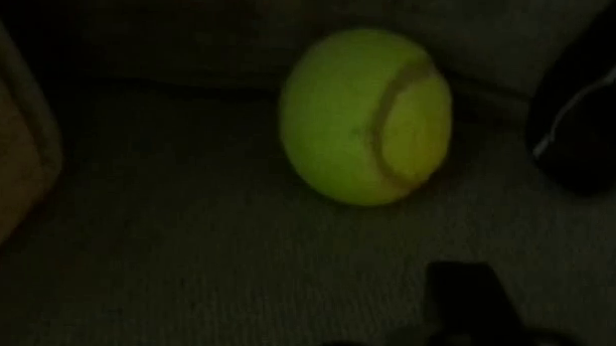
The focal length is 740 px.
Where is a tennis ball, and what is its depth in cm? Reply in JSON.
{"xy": [363, 93], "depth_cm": 23.9}
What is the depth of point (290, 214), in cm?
26.6
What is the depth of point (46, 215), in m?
0.266
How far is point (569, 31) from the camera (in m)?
0.253
